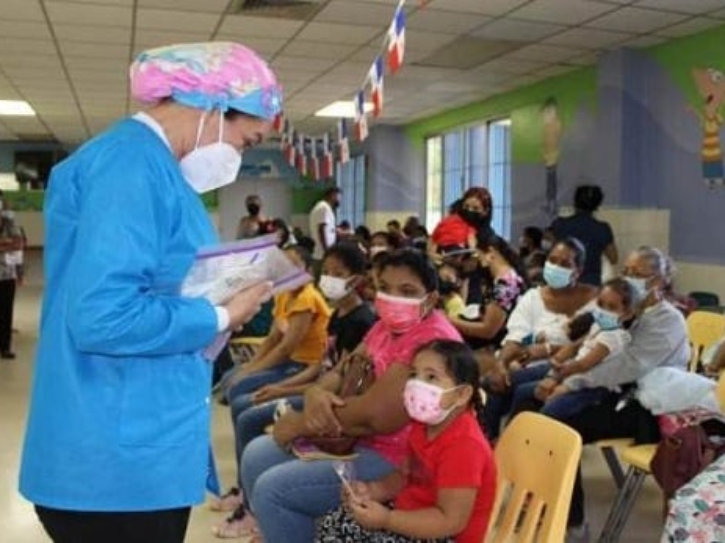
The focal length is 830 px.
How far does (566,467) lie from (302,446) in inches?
35.3

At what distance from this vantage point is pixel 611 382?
2.98m

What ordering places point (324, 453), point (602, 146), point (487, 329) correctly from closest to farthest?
point (324, 453)
point (487, 329)
point (602, 146)

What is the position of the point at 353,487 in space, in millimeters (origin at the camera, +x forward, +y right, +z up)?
(2006, -22, -521)

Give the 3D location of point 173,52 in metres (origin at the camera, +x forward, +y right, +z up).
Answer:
(1.38, -0.31, 0.36)

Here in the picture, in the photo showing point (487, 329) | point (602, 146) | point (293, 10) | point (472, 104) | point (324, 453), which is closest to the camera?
point (324, 453)

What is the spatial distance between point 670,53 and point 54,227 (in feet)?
19.7

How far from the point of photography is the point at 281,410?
294 cm

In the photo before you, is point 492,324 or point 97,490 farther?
point 492,324

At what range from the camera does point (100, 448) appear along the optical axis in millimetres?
1263

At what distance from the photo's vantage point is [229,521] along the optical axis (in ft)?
10.1

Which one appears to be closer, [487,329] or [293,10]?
[487,329]

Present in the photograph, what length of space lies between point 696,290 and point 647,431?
376 cm

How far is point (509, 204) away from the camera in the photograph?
361 inches

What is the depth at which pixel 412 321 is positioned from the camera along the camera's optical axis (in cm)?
241

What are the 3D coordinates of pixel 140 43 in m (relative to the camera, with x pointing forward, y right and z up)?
(6.44, -1.71, 1.76)

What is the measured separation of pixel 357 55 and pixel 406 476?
5.39 metres

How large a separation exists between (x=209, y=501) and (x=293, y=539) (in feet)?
4.17

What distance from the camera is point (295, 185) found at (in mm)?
15993

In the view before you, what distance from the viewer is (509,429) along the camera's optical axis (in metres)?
2.07

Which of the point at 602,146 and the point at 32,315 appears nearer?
the point at 602,146

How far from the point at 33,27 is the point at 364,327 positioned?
167 inches

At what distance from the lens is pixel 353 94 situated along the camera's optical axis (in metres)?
9.01
